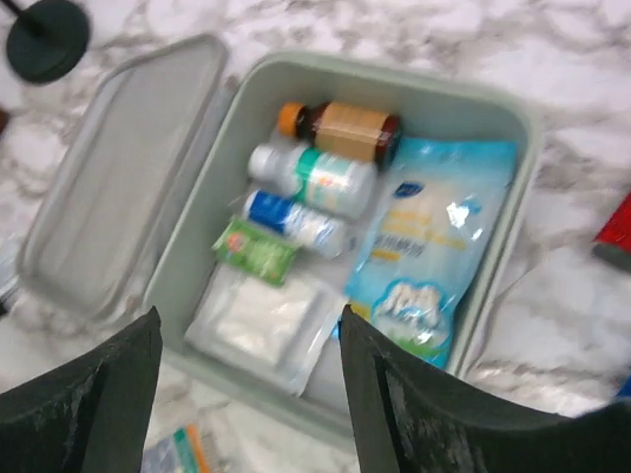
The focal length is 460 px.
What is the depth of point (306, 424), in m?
0.346
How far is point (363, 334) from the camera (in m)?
0.120
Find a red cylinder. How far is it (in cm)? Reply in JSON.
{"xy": [617, 242], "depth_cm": 30.2}
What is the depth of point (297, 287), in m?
0.368
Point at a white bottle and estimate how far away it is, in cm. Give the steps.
Pixel: (332, 183)
Opposite edges: (252, 155), (370, 194)
Size in pixels = √((370 − 252)² + (194 − 155)²) = 124 px
Actual size ≈ 10.2 cm
Depth = focal length × actual size / size in pixels = 460 × 10.2 / 124 = 37.8 cm
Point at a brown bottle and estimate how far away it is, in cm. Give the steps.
Pixel: (350, 131)
Opposite edges: (282, 109), (396, 144)
Size in pixels = √((396 − 282)² + (144 − 109)²) = 119 px
Actual size ≈ 10.0 cm
Depth = focal length × actual size / size in pixels = 460 × 10.0 / 119 = 38.7 cm
